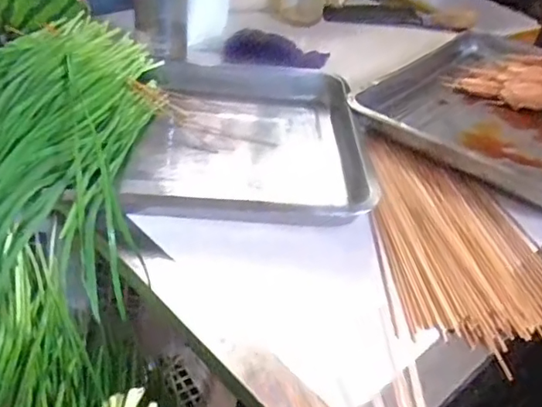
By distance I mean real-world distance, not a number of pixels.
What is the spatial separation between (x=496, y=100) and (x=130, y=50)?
1.685ft

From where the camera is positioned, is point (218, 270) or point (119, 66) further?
point (119, 66)

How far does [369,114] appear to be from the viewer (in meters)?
0.70

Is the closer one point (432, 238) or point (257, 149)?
point (432, 238)

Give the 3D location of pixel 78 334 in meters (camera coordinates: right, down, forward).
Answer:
(-0.218, 0.148, 0.637)

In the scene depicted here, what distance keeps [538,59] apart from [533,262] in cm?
45.6

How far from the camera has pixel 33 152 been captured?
0.55 metres

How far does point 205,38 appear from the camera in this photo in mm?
938

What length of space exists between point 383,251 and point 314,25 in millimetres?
594

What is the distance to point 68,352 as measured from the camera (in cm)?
61.2

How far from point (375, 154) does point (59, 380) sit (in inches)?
16.91

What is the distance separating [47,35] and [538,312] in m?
0.65

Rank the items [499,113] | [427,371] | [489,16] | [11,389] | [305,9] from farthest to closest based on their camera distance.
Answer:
[489,16] → [305,9] → [499,113] → [11,389] → [427,371]

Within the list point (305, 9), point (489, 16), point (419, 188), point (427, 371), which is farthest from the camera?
point (489, 16)

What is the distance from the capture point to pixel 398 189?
0.63 metres

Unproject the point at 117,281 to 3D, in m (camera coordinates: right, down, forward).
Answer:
(-0.145, 0.073, 0.532)

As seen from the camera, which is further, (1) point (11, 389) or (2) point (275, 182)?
(2) point (275, 182)

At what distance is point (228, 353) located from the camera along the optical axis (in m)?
0.45

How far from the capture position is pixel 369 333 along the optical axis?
0.49 metres

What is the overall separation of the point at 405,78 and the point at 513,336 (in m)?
0.48

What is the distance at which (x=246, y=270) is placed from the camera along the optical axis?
0.58 m

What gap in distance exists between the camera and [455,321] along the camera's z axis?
50.0 cm

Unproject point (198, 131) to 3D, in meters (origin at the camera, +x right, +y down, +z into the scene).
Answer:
(-0.089, -0.087, 0.690)
